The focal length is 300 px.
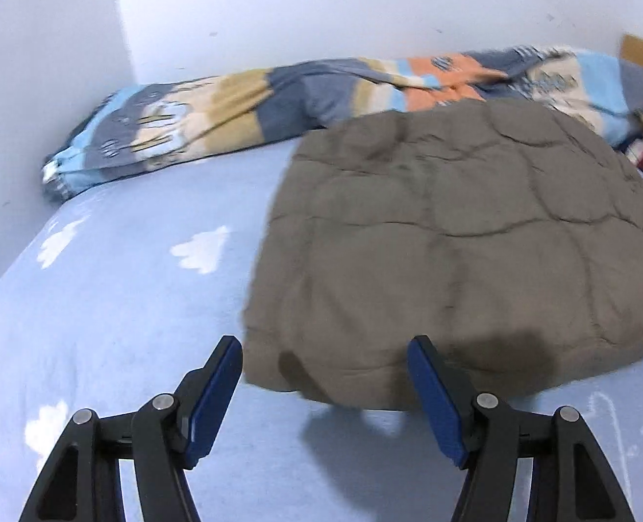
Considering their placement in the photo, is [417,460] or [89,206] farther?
[89,206]

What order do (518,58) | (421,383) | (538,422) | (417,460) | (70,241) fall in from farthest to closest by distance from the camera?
(518,58)
(70,241)
(417,460)
(421,383)
(538,422)

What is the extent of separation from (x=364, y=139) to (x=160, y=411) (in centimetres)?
27.6

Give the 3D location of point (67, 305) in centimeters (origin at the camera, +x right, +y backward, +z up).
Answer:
(-33.7, -29.2, -5.8)

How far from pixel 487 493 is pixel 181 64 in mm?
1188

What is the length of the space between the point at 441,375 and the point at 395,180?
0.170m

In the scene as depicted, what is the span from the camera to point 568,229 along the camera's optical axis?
15.3 centimetres

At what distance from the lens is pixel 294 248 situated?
185 mm

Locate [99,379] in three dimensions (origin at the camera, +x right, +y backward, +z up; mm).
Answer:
(-213, -215, -113)

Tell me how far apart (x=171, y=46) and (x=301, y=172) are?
0.979m

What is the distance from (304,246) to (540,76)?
696 millimetres

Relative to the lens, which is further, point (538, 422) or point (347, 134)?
point (347, 134)

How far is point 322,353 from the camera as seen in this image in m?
0.141

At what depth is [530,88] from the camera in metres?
0.461

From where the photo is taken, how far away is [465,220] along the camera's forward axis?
0.182 metres

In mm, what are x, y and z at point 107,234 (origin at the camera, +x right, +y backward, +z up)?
(-347, -398, 42)

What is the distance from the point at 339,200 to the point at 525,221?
0.433 ft

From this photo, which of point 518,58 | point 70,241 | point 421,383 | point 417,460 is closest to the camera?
point 421,383

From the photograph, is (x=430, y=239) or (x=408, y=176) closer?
(x=430, y=239)

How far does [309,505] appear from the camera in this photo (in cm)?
13.9

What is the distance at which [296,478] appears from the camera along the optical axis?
154mm

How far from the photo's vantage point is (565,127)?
213mm

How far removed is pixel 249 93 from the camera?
0.482 m
